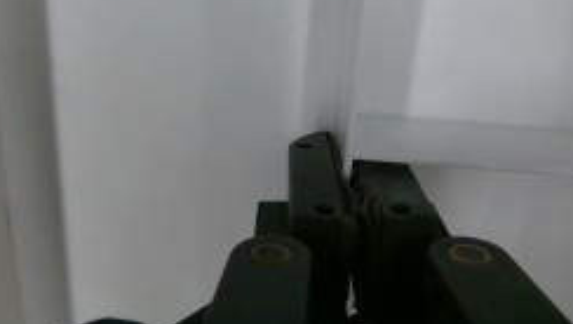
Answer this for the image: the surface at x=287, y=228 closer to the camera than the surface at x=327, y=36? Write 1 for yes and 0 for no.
1
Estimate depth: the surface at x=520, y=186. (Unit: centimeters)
14.9 centimetres
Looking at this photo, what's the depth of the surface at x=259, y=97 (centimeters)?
16.1 centimetres
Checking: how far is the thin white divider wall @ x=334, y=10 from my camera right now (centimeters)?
14.4 centimetres
